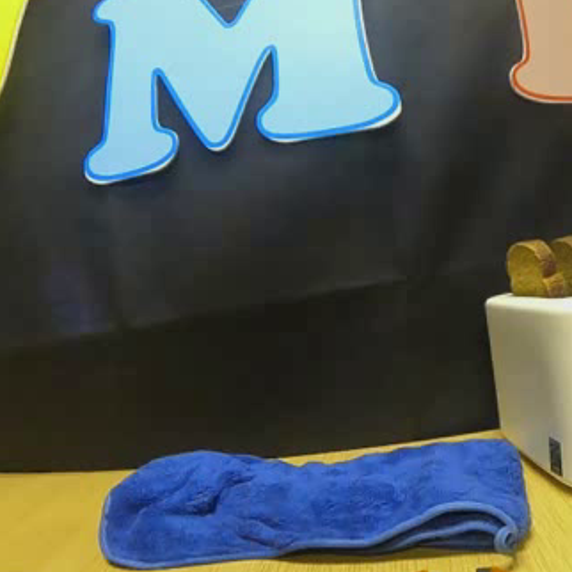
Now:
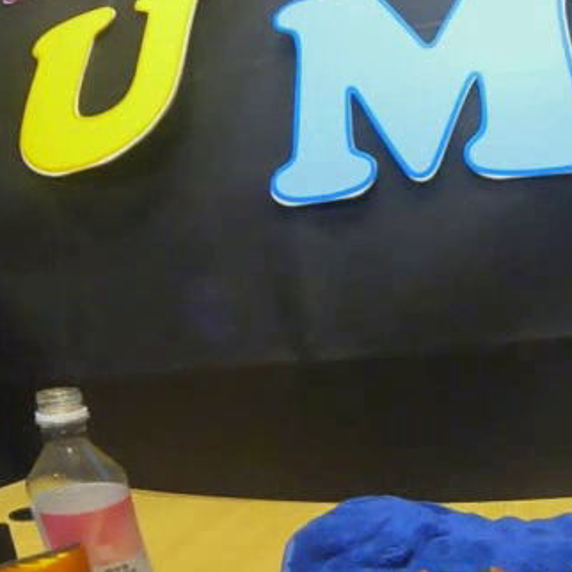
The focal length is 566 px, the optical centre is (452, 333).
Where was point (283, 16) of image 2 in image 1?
[102, 8]
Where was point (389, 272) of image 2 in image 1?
[191, 239]
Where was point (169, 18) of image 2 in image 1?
[2, 18]
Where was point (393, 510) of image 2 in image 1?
[201, 461]
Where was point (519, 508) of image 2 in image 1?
[330, 456]
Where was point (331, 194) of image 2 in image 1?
[137, 170]
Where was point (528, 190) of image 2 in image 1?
[319, 151]
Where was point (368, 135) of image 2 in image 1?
[171, 112]
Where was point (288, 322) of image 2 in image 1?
[105, 295]
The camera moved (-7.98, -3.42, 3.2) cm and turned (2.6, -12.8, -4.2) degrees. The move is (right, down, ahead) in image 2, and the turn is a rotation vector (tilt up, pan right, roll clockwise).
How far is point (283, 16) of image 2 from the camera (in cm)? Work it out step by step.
Match in image 1: (102, 8)
Lens distortion: too large to triangulate
Estimated depth ≈ 59.9 cm
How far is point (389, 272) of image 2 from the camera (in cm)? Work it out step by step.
Match in image 1: (191, 239)
Lens distortion: too large to triangulate
Estimated depth ≈ 60.2 cm
